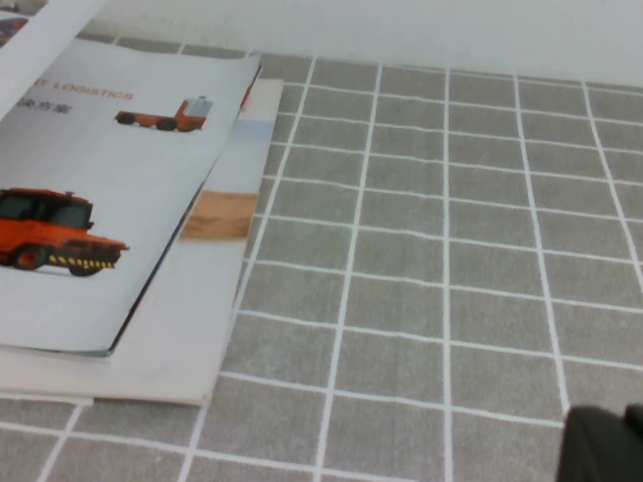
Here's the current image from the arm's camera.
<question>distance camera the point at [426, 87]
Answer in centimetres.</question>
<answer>The point at [426, 87] sits about 55.0 centimetres away.</answer>
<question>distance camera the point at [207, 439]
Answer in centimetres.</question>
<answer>The point at [207, 439] sits about 29.6 centimetres away.</answer>
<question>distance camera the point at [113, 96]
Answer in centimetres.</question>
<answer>The point at [113, 96] sits about 50.0 centimetres away.</answer>
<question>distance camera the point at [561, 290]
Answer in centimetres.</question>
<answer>The point at [561, 290] sits about 38.5 centimetres away.</answer>
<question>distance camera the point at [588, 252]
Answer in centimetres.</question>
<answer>The point at [588, 252] sits about 41.2 centimetres away.</answer>
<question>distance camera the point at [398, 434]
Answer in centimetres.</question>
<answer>The point at [398, 434] sits about 30.7 centimetres away.</answer>
